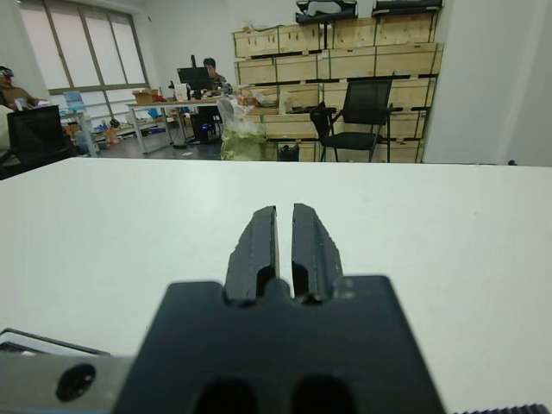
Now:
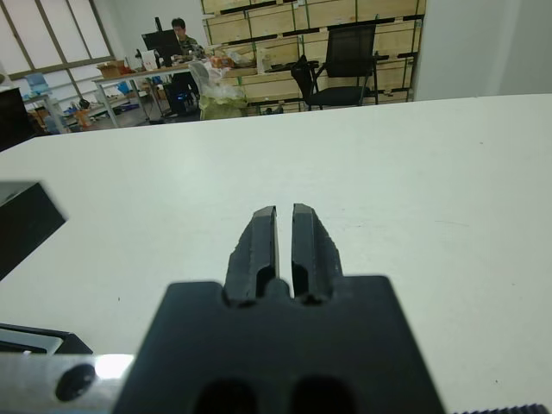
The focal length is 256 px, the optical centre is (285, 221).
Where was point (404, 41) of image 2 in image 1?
[418, 96]
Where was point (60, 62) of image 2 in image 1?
[98, 84]
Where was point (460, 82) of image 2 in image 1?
[470, 137]
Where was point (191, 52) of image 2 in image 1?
[219, 88]
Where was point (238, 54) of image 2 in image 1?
[263, 95]
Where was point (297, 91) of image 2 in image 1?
[313, 132]
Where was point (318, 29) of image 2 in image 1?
[338, 80]
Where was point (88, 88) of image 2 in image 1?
[120, 109]
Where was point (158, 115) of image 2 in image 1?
[182, 140]
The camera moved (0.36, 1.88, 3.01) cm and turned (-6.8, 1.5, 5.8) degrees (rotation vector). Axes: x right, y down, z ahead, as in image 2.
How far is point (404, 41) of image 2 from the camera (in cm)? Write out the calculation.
Same point in image 1: (418, 96)
Lens distortion: small
With the camera's turn undone = (418, 96) rotated by (6.8, -1.5, -5.8) degrees = (403, 44)
Parallax in y = 44 − 41 = 3 px, too small to triangulate
Estimated depth ≈ 212.6 cm
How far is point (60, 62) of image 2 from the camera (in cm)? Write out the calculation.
Same point in image 1: (98, 84)
Lens distortion: too large to triangulate
Estimated depth ≈ 379.2 cm
